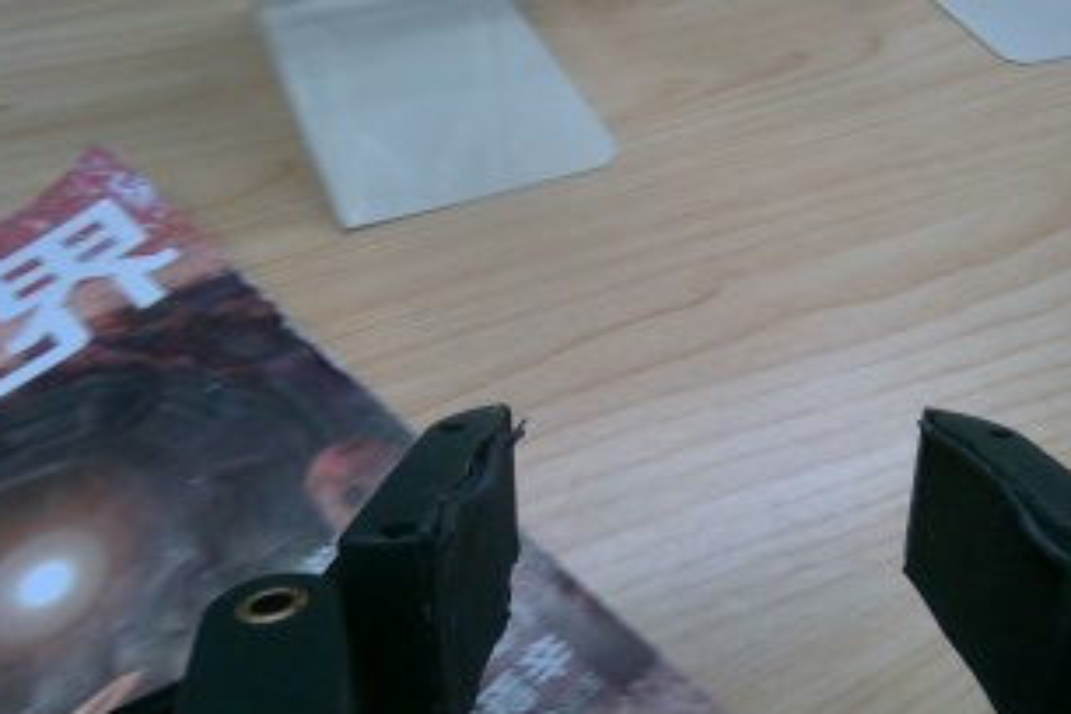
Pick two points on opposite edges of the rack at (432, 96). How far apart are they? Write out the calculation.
True span ≈ 8.5 cm
Edges: (298, 117), (550, 54)
Apparent span = √((550 − 298)² + (117 − 54)²) = 260 px
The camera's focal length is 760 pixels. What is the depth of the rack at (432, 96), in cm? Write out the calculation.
Distance = focal length × true span ÷ apparent span = 760 × 8.5 ÷ 260 = 24.8 cm
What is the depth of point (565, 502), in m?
0.160
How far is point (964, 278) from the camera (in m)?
0.206
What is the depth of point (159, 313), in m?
0.171
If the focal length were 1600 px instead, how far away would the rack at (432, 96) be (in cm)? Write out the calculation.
Distance = focal length × true span ÷ apparent span = 1600 × 8.5 ÷ 260 = 52.3 cm
